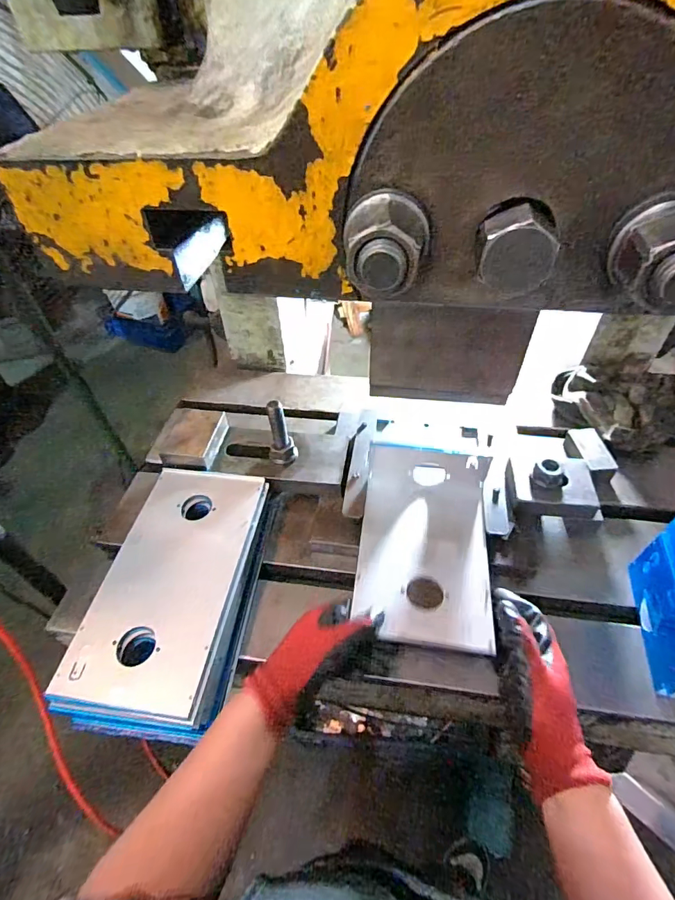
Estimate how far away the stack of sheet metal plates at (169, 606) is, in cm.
51.3
